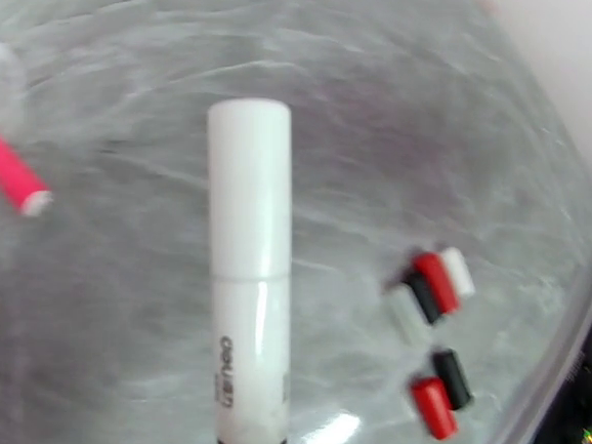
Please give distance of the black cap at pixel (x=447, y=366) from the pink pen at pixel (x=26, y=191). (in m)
0.250
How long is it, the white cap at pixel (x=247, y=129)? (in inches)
1.2
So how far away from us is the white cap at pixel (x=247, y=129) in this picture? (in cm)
7.1
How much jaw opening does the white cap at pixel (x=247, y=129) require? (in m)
0.014
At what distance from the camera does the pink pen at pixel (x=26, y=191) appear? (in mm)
174
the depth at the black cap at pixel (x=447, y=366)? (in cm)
23.7
